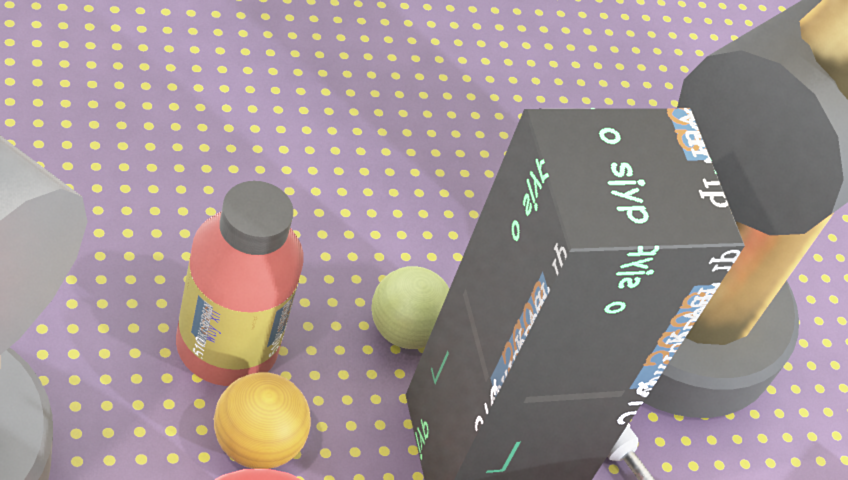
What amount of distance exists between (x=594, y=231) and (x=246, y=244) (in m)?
0.168

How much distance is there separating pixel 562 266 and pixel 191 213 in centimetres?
28.2

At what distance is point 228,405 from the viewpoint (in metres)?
0.662

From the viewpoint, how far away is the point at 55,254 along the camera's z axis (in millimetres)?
524

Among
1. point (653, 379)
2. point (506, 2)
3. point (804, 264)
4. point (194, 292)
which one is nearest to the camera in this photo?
point (653, 379)

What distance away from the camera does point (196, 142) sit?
79.1cm

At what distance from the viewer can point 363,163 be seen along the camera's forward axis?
0.809 m

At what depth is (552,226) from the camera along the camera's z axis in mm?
543

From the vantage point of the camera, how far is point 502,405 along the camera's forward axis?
612 mm

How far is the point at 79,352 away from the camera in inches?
27.59

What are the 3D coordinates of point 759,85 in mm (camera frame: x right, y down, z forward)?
(135, -62, 612)

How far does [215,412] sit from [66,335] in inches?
3.45

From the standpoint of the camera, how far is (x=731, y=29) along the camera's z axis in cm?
94.2

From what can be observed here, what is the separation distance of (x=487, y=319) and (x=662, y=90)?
328mm

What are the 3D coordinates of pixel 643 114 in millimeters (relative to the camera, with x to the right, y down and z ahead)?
(83, -48, 578)

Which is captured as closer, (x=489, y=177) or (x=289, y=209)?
(x=289, y=209)

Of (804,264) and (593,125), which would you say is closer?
(593,125)
